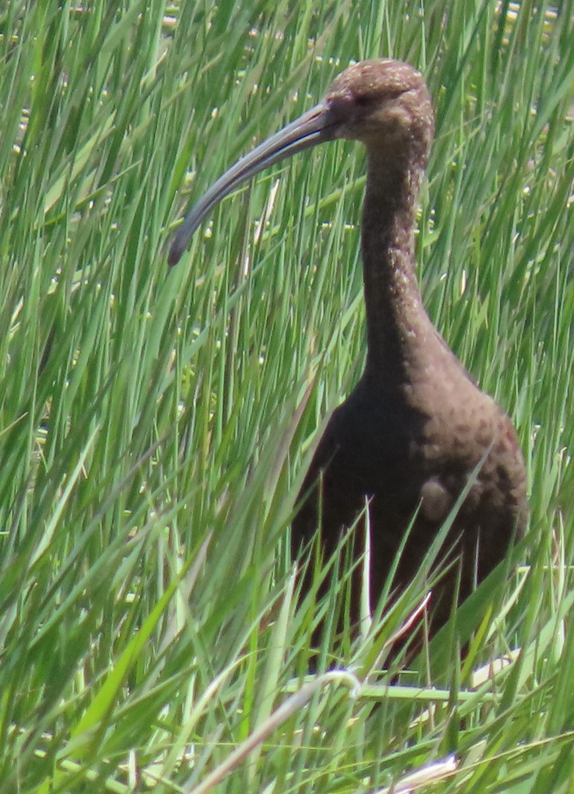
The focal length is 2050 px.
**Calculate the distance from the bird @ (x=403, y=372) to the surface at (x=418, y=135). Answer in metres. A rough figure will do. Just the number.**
0.15

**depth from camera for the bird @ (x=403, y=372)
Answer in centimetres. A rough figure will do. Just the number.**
116

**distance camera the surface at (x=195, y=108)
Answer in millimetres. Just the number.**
1077

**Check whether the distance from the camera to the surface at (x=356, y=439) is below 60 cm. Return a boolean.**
false

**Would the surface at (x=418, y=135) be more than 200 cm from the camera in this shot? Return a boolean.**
false

